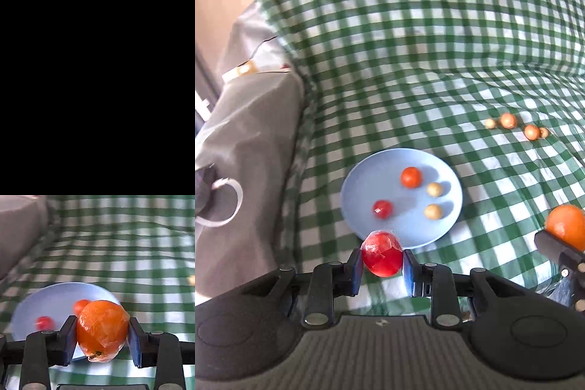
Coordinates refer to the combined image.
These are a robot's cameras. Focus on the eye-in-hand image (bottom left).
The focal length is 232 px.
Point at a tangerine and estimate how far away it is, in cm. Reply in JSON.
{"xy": [102, 331], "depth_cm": 12.3}
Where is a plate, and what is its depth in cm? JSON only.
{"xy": [31, 308], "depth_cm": 43.4}
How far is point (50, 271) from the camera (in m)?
0.57
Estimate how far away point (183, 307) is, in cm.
43.4
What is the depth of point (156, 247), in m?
0.62
